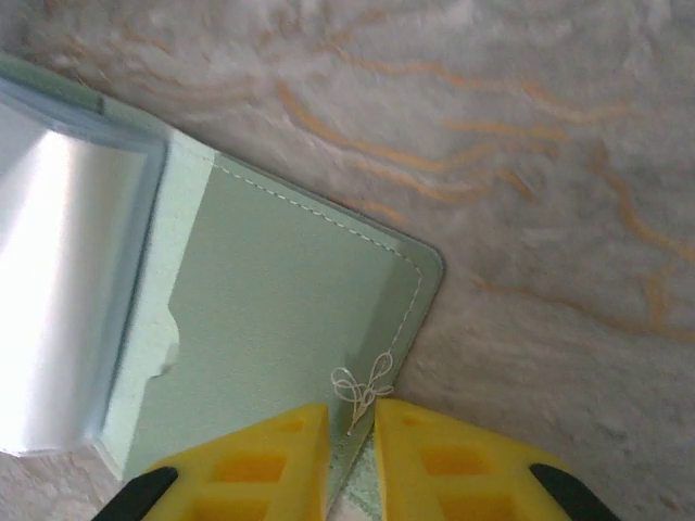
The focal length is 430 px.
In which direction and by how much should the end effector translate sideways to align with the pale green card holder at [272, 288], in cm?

1.9 cm to the left.

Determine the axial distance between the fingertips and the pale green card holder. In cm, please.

1.9 cm.

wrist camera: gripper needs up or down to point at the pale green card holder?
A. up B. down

A

